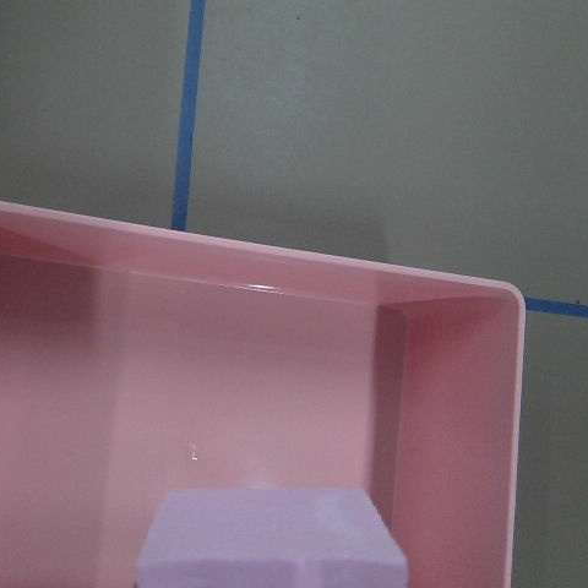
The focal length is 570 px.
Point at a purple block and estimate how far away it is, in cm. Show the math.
Pixel: (211, 538)
Edge pixels: (147, 538), (391, 538)
Apparent size = 391 - 147 = 244 px
Actual size ~ 6.3 cm
Depth = focal length * actual size / apparent size = 570 * 6.3 / 244 = 14.7 cm
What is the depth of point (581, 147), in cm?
48.0
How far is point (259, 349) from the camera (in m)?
0.387
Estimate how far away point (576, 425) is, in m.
0.461
